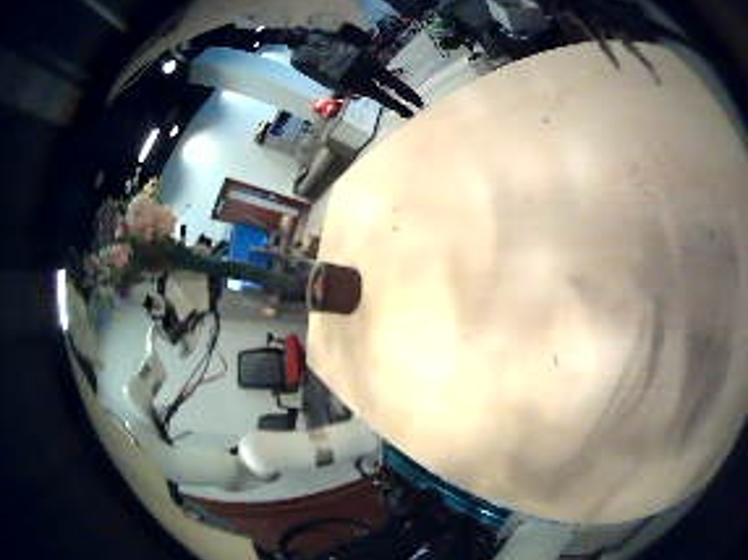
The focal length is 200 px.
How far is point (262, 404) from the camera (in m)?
1.363
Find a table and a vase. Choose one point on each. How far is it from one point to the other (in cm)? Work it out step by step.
Table: at (566, 310), depth ≈ 16.8 cm
Vase: at (333, 286), depth ≈ 39.5 cm
Difference in the image plane ≈ 32.7 cm
Depth difference = 39.5 − 16.8 = 22.7 cm
Straight-line distance = √(difference in the image plane² + depth difference²) = √(32.7² + 22.7²) = 39.8 cm
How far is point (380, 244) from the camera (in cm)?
42.4
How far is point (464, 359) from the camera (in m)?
0.240
